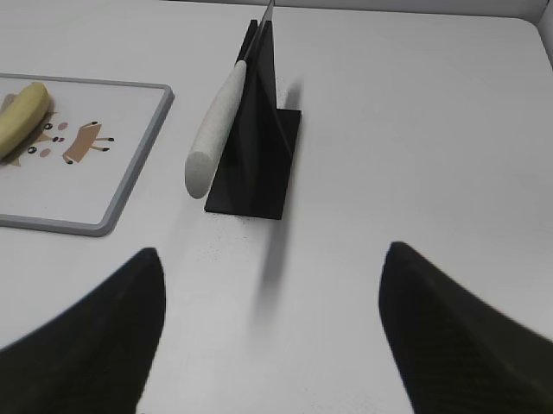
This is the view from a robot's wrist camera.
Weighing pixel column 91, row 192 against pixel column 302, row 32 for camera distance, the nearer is pixel column 91, row 192.
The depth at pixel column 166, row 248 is 39.9 cm.
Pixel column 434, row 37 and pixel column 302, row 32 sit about 18.0 cm from each other.
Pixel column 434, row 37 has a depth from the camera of 58.4 cm.
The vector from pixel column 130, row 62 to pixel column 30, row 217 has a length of 25.4 cm.
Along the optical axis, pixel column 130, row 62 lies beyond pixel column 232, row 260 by 18.3 cm.
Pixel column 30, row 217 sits 41.9 cm from the camera.
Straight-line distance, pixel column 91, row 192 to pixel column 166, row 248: 10.7 cm.
